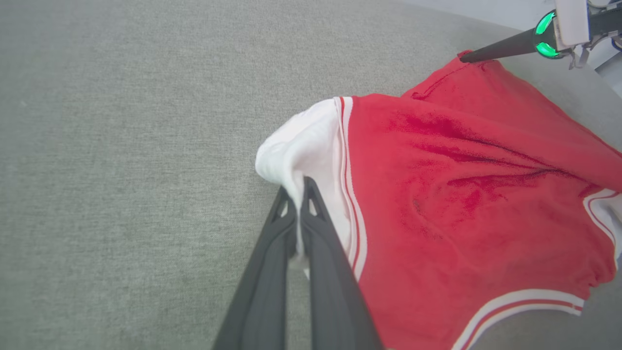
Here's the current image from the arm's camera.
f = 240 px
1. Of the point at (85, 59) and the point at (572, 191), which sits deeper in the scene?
the point at (572, 191)
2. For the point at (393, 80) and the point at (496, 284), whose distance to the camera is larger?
the point at (393, 80)
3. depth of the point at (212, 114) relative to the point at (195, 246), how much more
approximately 4.4 centimeters
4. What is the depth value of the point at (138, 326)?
approximately 12.6 centimeters
